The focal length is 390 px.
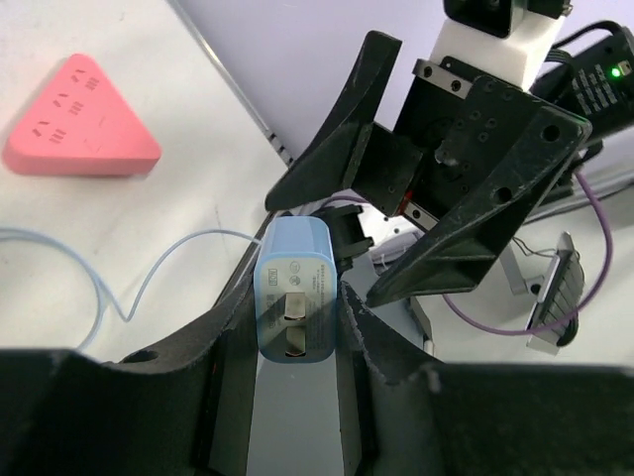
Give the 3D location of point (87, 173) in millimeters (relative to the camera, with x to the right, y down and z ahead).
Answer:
(-224, -66, 378)

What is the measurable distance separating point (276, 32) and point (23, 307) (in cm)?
57.2

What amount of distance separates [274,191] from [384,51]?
3.92 inches

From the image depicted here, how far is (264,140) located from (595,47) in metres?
0.544

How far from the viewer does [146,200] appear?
442 millimetres

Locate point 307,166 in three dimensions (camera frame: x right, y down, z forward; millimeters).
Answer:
(-4, -41, 215)

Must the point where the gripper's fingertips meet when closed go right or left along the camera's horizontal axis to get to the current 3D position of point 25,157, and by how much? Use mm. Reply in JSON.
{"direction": "left", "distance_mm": 239}

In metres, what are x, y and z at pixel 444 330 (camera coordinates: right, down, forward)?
(0.347, 0.243, 1.043)

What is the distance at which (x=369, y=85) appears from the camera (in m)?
0.216

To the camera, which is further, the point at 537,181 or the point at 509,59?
the point at 509,59

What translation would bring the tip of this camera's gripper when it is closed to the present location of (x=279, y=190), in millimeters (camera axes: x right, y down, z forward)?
(-14, -45, 62)

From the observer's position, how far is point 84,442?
2.9cm

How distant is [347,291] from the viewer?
0.432 feet

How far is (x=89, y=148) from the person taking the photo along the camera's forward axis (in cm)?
36.2

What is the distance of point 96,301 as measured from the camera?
35.8 centimetres

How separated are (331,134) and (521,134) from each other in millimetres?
96

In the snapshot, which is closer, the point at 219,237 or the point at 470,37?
the point at 470,37

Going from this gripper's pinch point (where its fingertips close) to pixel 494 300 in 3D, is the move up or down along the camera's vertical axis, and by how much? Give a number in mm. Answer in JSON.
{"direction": "down", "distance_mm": 123}

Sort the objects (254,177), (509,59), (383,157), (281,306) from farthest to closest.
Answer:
(254,177), (383,157), (509,59), (281,306)

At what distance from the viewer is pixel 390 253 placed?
873 mm

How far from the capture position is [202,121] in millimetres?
574

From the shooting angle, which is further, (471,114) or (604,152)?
(604,152)

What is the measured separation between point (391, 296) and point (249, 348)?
11.5cm

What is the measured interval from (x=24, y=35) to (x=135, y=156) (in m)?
0.166

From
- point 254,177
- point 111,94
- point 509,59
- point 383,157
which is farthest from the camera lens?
point 254,177

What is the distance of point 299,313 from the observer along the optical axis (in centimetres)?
10.5

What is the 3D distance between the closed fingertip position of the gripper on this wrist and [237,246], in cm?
40.6
